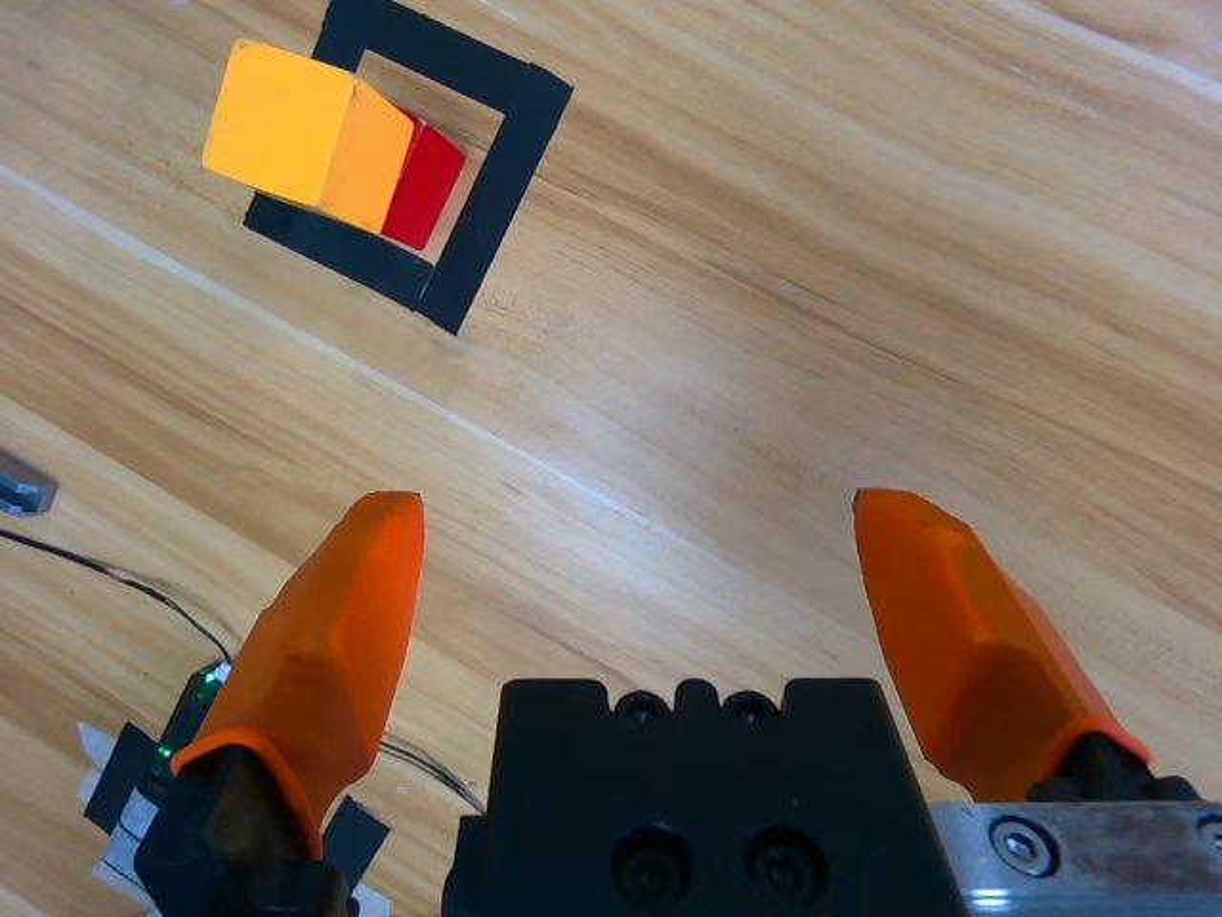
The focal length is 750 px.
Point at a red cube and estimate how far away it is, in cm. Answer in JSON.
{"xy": [430, 172], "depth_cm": 26.7}
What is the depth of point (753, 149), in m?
0.268
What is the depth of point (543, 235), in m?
0.284
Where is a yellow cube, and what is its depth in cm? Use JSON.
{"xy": [302, 132], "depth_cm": 21.0}
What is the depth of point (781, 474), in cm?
28.0
